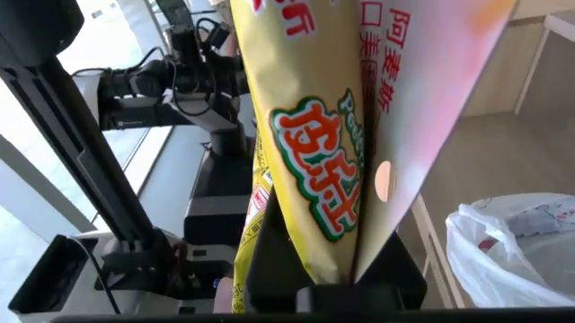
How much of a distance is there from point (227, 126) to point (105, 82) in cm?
27.5

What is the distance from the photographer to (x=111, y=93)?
0.63 metres

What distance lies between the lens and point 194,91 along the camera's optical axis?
1.997 feet

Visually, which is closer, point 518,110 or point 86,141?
point 86,141

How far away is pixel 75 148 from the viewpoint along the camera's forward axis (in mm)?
308

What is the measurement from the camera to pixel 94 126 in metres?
0.31

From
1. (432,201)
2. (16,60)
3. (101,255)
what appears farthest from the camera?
(432,201)

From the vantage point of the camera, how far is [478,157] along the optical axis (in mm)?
690

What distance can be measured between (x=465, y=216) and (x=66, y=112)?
56.4 centimetres

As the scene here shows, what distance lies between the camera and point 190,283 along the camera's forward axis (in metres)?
0.52

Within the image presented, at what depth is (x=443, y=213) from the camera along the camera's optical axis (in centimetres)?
59.5

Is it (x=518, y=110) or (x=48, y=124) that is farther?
(x=518, y=110)

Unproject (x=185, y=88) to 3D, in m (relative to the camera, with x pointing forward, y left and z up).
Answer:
(0.604, 0.210, 0.145)

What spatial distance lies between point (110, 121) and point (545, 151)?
1001mm

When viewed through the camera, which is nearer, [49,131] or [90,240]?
[49,131]

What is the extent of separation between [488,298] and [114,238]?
0.57 m

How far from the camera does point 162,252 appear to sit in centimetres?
45.6

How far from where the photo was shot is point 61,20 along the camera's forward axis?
9.29 inches

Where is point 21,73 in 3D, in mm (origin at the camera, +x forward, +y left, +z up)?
(250, 230, 73)

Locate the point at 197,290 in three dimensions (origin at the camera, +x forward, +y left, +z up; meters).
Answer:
(0.522, 0.162, -0.237)

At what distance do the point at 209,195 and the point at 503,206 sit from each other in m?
0.58

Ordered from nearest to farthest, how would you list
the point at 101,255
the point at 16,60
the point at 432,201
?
the point at 16,60 → the point at 101,255 → the point at 432,201

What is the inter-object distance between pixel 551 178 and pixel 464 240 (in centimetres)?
30.1
